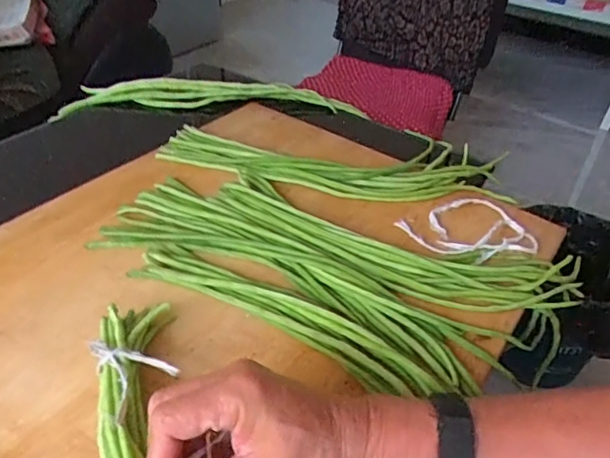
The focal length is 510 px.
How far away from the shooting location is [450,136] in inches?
65.05

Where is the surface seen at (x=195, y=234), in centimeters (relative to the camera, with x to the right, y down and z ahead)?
(-11.7, 0.6, 54.8)

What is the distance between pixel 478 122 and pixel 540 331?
1514mm

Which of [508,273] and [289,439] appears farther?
[508,273]

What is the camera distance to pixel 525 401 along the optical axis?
327 millimetres

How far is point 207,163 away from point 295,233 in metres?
0.189

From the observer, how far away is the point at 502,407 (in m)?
0.323

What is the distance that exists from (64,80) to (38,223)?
76.5 centimetres

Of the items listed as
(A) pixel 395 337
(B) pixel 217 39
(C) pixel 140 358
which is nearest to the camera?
(C) pixel 140 358

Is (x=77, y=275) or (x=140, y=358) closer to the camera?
(x=140, y=358)

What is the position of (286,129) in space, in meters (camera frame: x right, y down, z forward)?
(-0.028, -0.147, 0.756)

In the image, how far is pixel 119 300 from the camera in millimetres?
488

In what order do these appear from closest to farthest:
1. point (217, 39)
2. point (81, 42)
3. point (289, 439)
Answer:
point (289, 439) < point (81, 42) < point (217, 39)

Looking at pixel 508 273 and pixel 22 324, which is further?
pixel 508 273

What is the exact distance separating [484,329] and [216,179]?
1.157ft

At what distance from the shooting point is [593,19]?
2073 mm

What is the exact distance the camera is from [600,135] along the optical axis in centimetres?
207.1

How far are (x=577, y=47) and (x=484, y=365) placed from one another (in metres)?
2.471

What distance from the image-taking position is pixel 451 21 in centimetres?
137.7

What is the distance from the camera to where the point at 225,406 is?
296mm

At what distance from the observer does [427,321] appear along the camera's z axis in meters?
0.471

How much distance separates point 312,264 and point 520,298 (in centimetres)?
20.9

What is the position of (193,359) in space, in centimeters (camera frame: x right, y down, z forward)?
(-9.6, 11.2, 44.1)
